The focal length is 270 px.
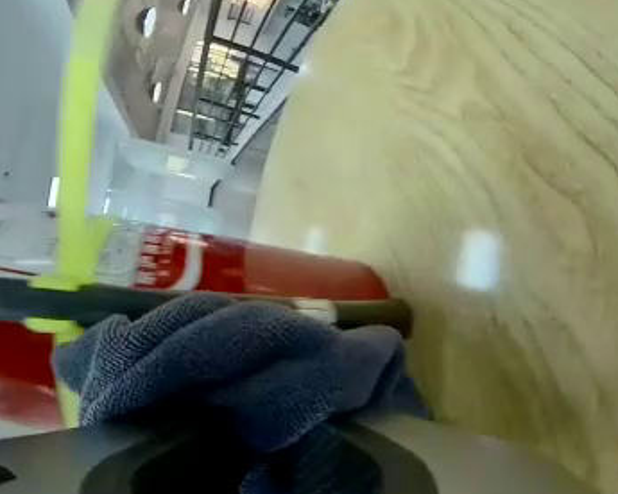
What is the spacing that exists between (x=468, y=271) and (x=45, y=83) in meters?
4.484

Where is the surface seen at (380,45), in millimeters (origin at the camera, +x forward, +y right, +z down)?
(221, 71, -186)

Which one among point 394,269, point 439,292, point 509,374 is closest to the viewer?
point 509,374

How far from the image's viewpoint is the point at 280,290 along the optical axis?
143 mm

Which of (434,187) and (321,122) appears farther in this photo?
(321,122)

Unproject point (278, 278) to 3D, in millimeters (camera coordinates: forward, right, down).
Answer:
(143, -16, 17)

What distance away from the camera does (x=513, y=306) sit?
10.4cm

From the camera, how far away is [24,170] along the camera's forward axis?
9.258 ft

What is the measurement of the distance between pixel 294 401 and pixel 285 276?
7.6cm

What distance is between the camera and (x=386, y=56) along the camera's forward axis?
0.213 meters

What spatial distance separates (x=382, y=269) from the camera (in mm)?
183

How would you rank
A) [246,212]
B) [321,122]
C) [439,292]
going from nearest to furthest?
1. [439,292]
2. [321,122]
3. [246,212]

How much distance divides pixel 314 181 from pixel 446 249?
0.192 meters

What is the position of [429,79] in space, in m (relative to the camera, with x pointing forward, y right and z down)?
(0.165, 0.084, -0.113)

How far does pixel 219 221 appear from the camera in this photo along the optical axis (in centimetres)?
523.5

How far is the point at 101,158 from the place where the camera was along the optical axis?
4.027m

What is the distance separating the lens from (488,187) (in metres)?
0.124

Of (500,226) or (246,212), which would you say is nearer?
(500,226)

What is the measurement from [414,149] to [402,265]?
3.04 inches

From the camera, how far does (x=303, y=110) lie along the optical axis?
14.87 inches

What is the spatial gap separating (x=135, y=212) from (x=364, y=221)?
17.963 feet

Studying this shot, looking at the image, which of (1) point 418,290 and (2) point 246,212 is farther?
(2) point 246,212

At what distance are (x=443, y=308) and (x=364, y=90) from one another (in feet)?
0.675
